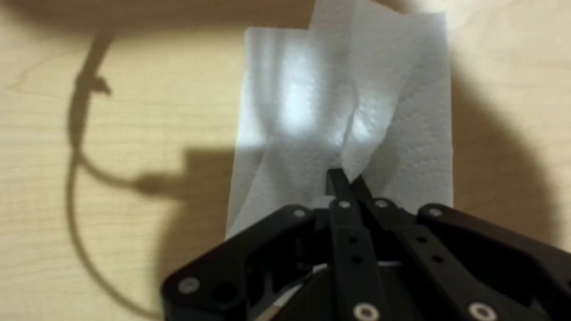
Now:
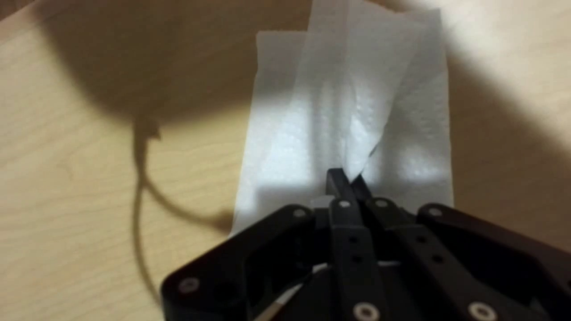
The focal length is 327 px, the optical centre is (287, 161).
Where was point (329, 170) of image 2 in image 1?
moved
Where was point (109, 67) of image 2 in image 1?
out of view
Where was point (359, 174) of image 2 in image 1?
moved
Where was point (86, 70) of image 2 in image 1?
out of view
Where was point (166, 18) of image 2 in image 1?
out of view
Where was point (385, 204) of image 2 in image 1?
on the gripper
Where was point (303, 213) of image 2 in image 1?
on the gripper
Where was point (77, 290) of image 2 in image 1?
out of view
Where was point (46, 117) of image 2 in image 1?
out of view
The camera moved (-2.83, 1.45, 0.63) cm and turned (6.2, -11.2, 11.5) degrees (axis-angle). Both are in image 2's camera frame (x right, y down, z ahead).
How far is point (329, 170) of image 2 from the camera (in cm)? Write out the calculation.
In image 1: it moved, so can't triangulate
Estimated depth ~ 16.9 cm
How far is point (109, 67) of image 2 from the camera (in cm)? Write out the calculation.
In image 1: out of view, so can't triangulate
Estimated depth ~ 21.2 cm
